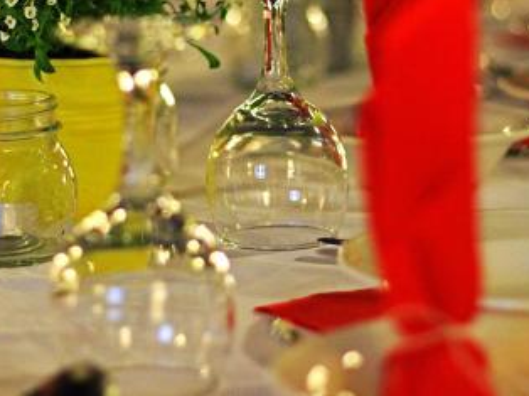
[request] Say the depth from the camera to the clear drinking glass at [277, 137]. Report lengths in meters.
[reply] approx. 1.24m
